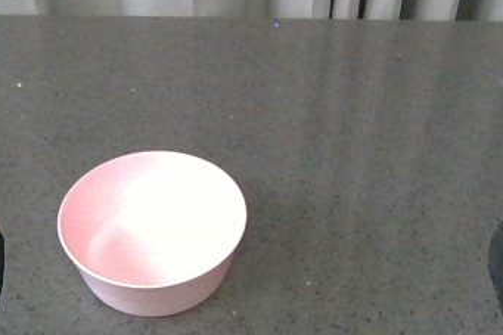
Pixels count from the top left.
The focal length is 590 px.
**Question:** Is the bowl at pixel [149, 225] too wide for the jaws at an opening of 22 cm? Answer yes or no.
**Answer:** no

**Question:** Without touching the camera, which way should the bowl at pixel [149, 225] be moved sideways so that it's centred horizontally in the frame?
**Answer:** right

